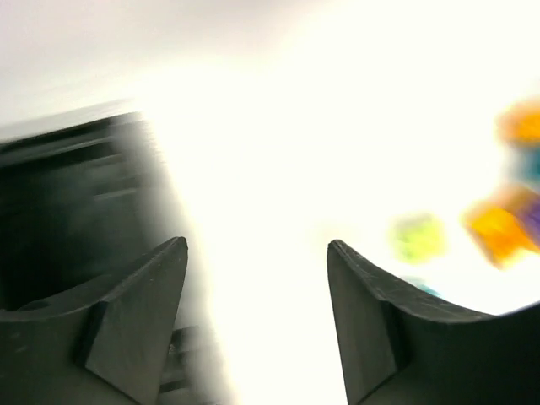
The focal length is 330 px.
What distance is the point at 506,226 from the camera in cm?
30.3

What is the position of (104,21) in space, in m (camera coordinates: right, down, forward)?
(-0.140, -0.161, 0.281)

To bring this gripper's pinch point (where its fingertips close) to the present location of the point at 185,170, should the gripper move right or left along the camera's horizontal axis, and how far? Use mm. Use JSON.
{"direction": "left", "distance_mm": 69}

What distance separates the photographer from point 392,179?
12.38 inches

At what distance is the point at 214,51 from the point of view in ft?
0.949

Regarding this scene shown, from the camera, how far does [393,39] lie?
297mm

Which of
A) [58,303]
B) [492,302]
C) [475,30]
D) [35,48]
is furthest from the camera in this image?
[492,302]

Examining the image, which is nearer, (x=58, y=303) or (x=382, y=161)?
(x=58, y=303)

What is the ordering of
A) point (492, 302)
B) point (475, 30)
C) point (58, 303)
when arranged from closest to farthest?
1. point (58, 303)
2. point (475, 30)
3. point (492, 302)

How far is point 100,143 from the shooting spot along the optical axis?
292 millimetres

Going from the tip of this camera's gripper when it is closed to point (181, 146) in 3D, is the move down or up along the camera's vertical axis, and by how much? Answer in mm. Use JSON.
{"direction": "up", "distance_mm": 73}

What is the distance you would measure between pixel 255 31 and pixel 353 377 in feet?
0.927

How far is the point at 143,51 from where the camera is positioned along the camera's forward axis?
0.286m

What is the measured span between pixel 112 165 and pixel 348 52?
0.236m

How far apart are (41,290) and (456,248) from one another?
0.403 metres

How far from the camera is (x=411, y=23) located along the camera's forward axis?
296 millimetres

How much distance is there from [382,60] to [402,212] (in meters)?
0.143

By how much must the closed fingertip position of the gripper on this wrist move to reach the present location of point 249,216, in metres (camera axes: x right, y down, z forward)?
(-0.011, -0.009, 0.161)

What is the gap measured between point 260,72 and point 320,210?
0.137 metres

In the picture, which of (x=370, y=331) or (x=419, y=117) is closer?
(x=370, y=331)

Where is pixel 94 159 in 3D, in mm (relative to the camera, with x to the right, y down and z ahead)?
(-154, -44, 293)

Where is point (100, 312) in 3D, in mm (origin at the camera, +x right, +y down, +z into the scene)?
(-37, 24, 74)

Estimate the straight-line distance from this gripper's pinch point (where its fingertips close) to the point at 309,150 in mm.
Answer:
177

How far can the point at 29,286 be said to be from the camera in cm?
30.5

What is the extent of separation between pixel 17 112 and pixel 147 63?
0.122 meters

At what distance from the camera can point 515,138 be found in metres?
0.314

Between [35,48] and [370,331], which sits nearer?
[370,331]
